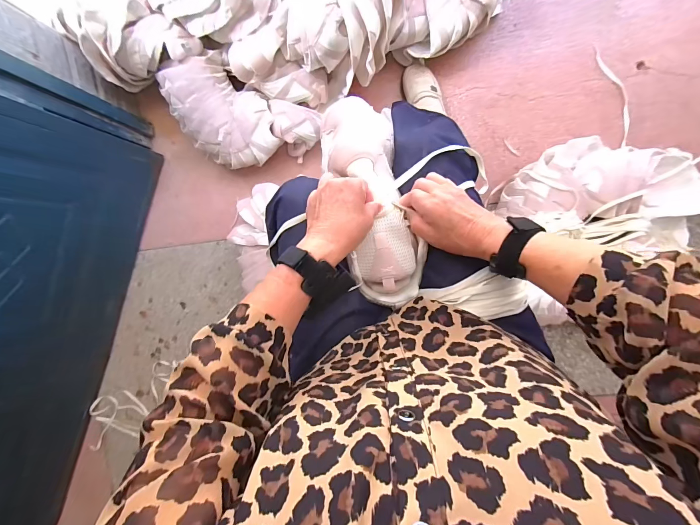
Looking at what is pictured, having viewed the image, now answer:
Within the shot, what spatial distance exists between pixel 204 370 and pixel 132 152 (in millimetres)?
830

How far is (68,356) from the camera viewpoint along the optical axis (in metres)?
0.872

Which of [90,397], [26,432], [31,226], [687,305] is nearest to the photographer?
[687,305]

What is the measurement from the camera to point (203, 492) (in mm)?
202

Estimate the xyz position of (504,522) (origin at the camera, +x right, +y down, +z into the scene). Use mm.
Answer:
(72, 120, 147)

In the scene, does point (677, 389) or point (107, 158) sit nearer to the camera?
point (677, 389)

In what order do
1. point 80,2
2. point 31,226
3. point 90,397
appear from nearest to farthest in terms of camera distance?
point 31,226 → point 80,2 → point 90,397

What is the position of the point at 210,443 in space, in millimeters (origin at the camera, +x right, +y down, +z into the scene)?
(-100, 129, 227)

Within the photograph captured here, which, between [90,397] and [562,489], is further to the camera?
[90,397]

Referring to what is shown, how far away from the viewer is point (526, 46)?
0.808 m

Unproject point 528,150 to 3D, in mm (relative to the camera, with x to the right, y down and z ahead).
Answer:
(456, -285, 810)

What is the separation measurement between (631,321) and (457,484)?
0.179 meters

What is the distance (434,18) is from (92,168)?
2.791 feet

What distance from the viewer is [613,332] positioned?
0.251 metres

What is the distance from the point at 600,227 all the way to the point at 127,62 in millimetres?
1203

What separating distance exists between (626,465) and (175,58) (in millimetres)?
996

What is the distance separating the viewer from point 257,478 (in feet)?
0.650

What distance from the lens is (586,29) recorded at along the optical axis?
78.3 centimetres

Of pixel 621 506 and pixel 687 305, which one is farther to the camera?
pixel 687 305

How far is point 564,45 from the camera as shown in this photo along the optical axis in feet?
2.597

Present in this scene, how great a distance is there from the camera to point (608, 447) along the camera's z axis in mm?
176

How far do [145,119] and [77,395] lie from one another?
0.834 metres

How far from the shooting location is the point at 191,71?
0.749 meters
